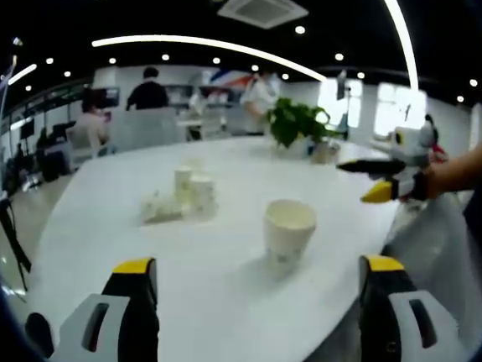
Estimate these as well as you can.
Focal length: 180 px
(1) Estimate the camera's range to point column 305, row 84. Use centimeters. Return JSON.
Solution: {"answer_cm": 556.3}
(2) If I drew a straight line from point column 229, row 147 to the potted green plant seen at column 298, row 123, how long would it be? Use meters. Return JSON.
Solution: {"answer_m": 0.431}
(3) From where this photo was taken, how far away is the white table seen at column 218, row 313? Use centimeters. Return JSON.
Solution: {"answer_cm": 17.2}
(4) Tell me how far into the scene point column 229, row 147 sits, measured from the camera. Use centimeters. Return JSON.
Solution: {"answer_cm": 104.3}
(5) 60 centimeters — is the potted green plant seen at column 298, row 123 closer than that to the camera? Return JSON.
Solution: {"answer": false}
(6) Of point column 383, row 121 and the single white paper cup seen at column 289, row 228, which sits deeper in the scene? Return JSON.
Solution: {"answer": "point column 383, row 121"}
